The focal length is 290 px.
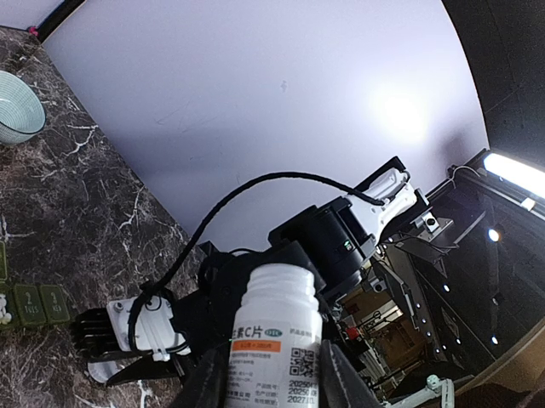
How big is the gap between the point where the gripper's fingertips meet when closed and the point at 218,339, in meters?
0.154

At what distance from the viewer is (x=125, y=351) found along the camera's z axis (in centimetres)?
16.1

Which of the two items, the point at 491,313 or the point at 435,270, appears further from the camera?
the point at 435,270

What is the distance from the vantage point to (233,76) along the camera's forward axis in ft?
2.067

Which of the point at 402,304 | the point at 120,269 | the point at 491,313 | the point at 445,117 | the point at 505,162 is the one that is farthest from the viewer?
the point at 491,313

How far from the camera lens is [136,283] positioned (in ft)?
1.310

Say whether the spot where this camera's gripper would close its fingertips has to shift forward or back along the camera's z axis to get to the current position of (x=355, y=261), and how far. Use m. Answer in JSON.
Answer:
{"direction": "forward", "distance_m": 0.159}

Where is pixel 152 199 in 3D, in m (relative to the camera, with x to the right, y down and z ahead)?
(-0.251, -0.013, 0.615)

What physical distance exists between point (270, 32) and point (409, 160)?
20.11 inches

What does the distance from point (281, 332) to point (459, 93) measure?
91.5 cm

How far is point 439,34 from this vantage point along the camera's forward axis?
61.9 centimetres

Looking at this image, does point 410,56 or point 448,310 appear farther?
point 448,310

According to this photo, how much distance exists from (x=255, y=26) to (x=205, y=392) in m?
0.696

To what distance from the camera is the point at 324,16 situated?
0.588 meters

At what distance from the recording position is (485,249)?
338.1cm

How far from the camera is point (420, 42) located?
627 mm

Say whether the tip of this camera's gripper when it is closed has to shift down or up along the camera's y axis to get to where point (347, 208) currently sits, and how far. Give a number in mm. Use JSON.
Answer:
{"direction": "up", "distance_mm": 51}

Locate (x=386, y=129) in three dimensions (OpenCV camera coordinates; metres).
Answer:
(0.323, -0.202, 0.719)

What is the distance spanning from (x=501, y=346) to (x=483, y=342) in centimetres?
49.3

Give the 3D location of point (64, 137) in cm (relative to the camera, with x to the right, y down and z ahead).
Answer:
(-34.9, -11.8, 41.5)

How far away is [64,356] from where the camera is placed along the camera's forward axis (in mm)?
214

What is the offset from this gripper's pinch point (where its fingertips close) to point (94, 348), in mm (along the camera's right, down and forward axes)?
(-112, 38, 58)

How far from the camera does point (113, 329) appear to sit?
0.165m

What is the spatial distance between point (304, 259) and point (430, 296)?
603.3 cm

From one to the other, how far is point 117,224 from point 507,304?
4.920 m

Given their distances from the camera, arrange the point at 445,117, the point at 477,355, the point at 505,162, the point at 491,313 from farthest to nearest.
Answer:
the point at 477,355 → the point at 491,313 → the point at 445,117 → the point at 505,162

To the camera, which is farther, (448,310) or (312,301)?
(448,310)
